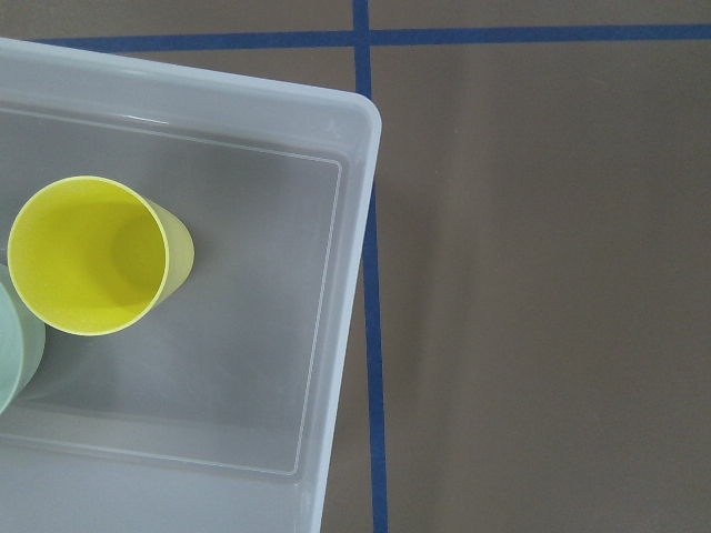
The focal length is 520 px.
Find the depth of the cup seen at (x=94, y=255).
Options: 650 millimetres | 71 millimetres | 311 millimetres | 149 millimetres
311 millimetres

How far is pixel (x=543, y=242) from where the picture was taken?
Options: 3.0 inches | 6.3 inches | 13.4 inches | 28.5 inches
13.4 inches

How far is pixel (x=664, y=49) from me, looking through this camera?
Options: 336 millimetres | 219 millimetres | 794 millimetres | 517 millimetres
336 millimetres

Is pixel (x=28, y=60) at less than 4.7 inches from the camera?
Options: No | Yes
No

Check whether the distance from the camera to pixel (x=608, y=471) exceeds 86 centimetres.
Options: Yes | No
No

